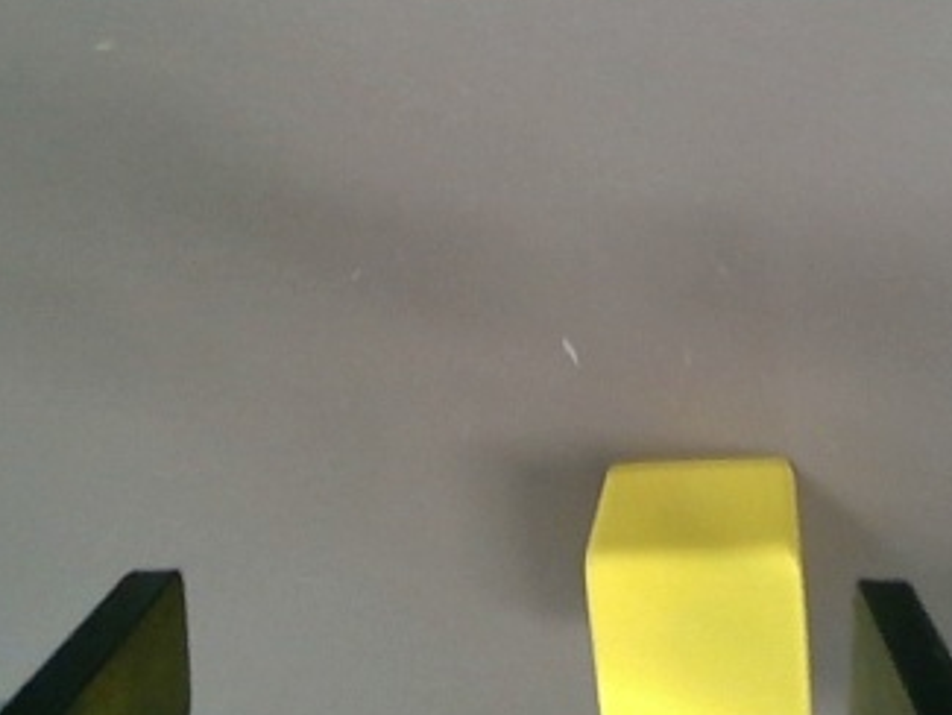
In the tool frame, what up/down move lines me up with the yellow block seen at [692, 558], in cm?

3.3 down

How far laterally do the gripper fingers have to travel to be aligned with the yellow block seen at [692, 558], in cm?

3.1 to the right

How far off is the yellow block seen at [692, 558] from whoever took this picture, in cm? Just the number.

25.5

